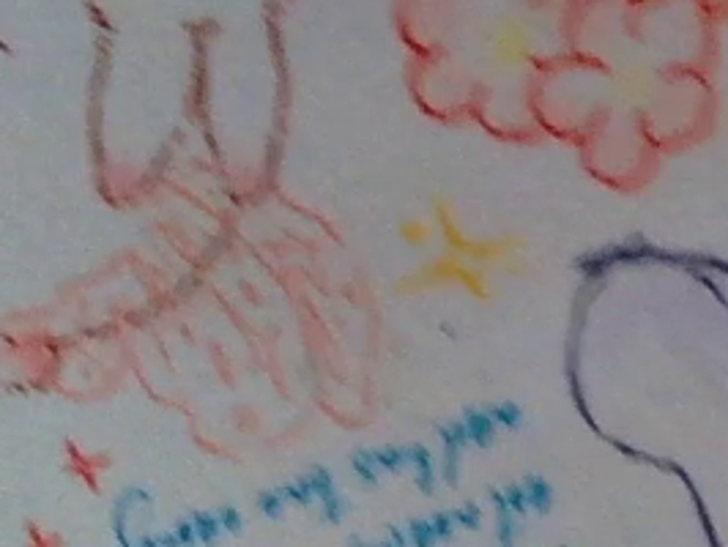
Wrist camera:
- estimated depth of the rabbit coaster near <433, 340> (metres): 0.13
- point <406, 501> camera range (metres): 0.13
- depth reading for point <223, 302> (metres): 0.13
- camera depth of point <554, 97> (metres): 0.12
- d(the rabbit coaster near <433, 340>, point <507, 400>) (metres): 0.01
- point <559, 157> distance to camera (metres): 0.12
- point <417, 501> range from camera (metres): 0.13
